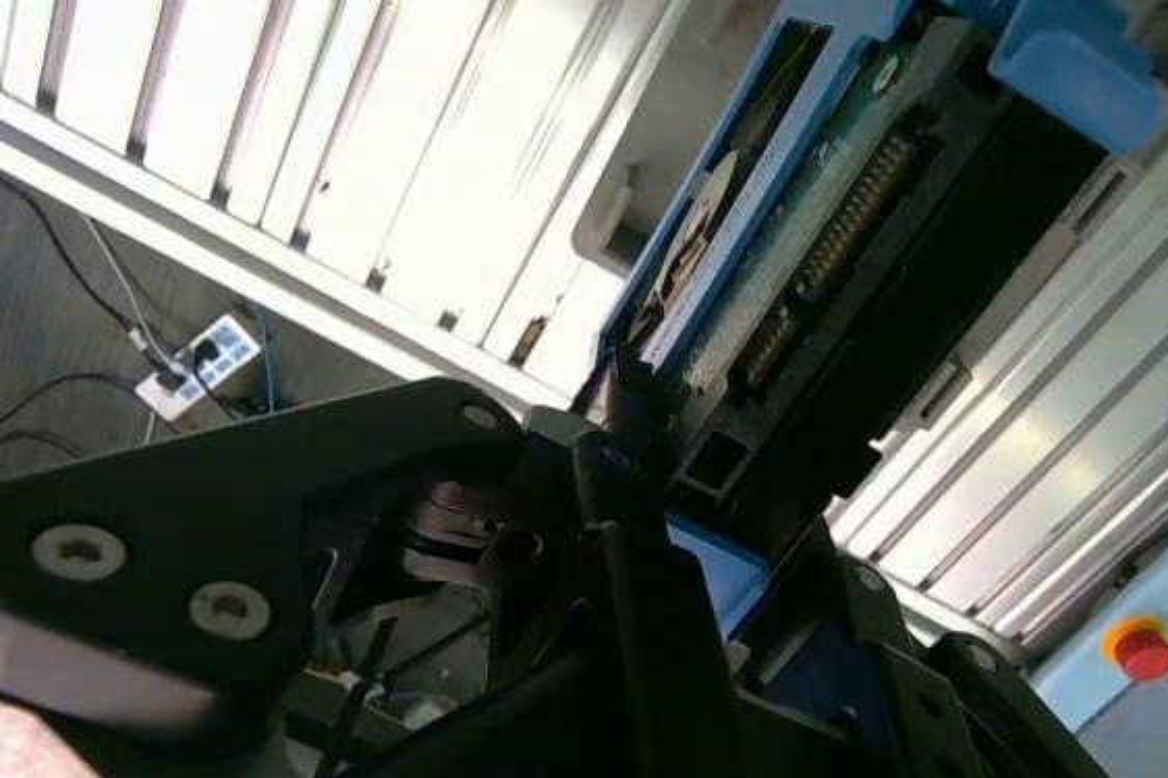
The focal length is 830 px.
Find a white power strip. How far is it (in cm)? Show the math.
Position in the image: (235, 343)
Edge pixels: (181, 349), (215, 390)
Apparent size = √((215 - 181)² + (390 - 349)²) = 53 px
Actual size ≈ 8.1 cm
Depth = focal length · actual size / apparent size = 830 · 8.1 / 53 = 126.8 cm
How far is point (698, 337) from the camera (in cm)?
14.4
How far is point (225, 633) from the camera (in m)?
0.066
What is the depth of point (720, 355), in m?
0.127
